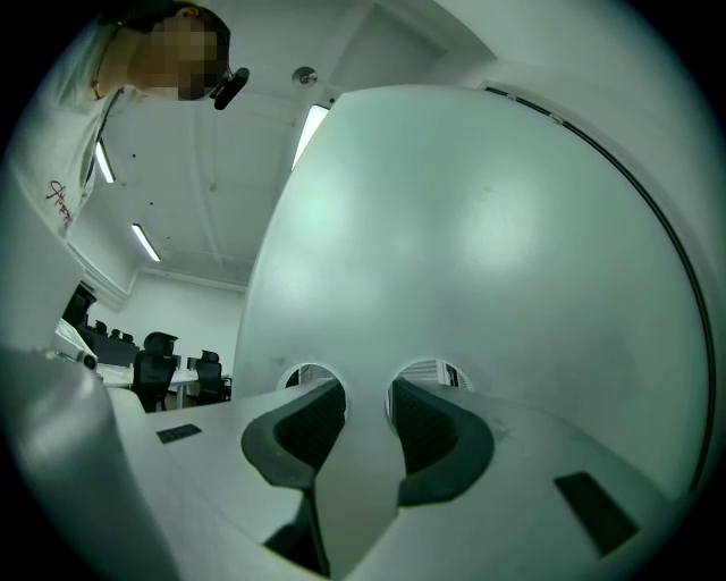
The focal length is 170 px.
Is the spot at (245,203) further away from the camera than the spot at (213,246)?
no
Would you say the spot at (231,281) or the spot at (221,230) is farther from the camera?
the spot at (231,281)
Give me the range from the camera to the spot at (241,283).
about 3.84 m
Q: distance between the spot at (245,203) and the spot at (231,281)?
about 2.58 m
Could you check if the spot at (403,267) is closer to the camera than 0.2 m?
yes
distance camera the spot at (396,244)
about 0.12 m
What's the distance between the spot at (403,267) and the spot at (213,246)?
about 3.98 m
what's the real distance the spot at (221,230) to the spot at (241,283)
about 1.84 m
